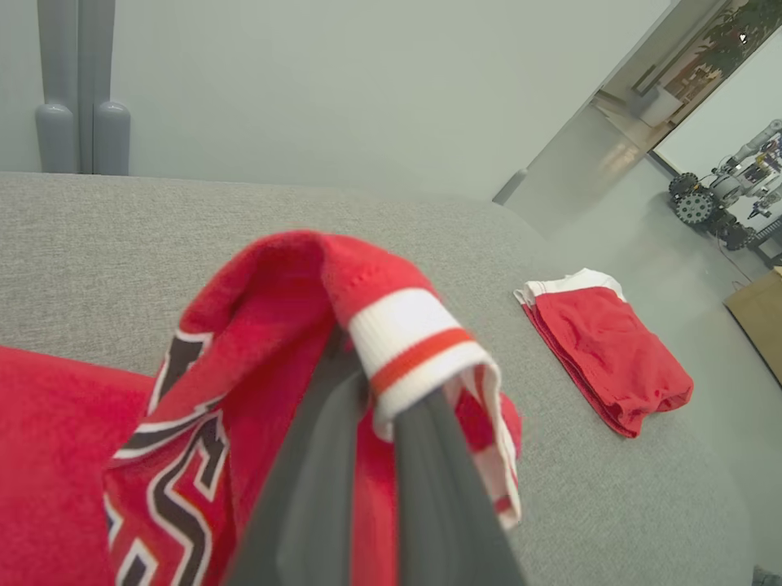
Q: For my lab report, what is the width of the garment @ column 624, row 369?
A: 14.0 centimeters
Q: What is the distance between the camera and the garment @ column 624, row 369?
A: 35.8 centimeters
